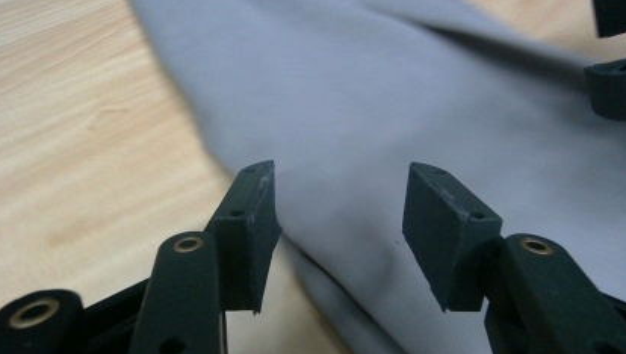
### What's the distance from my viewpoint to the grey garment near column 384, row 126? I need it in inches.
about 6.4in

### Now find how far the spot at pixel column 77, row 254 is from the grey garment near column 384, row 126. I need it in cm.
about 14.8cm

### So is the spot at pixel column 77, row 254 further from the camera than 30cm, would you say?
no

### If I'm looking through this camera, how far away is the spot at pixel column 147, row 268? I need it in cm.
about 13.1cm

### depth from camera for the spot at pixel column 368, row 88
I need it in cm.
about 17.7cm

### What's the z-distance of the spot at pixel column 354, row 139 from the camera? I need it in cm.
about 15.8cm

